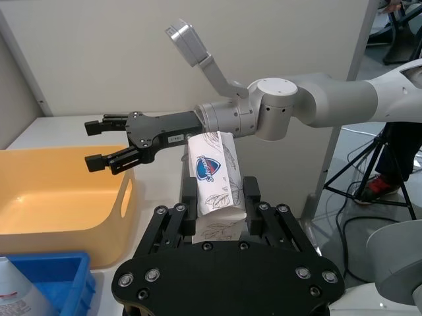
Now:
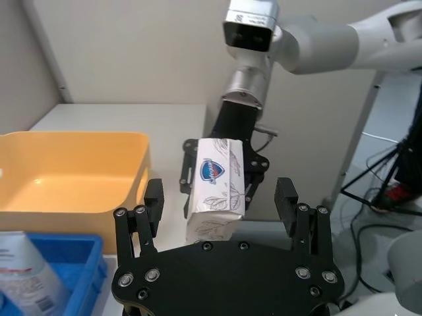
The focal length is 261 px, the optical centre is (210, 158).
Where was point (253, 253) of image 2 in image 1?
on the gripper
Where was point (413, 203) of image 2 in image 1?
[395, 194]
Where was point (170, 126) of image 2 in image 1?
hidden
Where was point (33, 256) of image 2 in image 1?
[17, 280]
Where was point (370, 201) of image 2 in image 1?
[353, 194]
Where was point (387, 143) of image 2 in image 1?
[366, 137]
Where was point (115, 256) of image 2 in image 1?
[104, 270]
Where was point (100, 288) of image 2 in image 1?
[89, 303]
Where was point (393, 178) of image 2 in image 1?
[374, 170]
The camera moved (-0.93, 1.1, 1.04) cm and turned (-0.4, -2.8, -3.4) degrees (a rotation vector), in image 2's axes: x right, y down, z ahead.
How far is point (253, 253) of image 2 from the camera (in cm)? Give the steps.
In image 1: it moves with the camera, so can't triangulate
Depth ≈ 11.6 cm
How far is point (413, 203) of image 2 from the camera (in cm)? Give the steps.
In image 1: (395, 194)
Lens distortion: small
With the camera's turn undone = (395, 194) rotated by (0.4, 2.8, 3.4) degrees = (412, 205)
Shift in y = 205 - 203 = 2 px, too small to triangulate
Depth ≈ 147.5 cm
